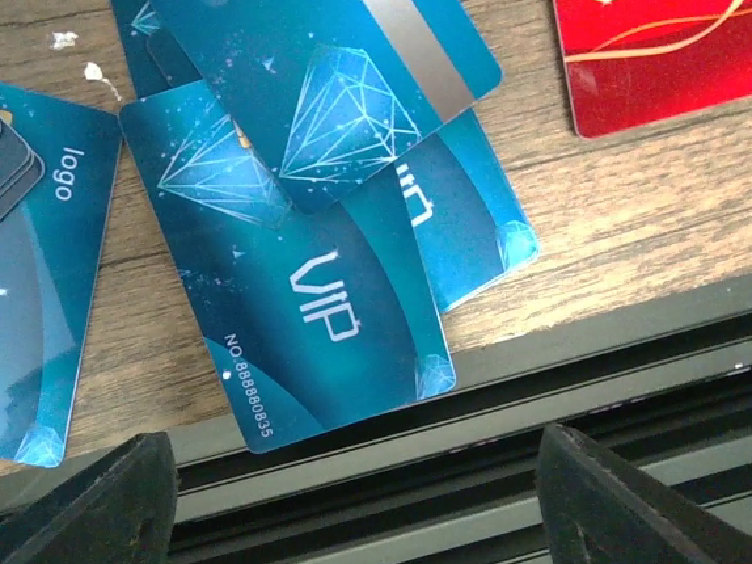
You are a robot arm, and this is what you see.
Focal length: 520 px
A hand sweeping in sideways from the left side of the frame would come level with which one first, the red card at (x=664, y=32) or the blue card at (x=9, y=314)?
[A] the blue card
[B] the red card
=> A
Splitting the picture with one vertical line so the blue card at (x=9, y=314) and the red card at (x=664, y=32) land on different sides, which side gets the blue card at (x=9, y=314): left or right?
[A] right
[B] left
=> B
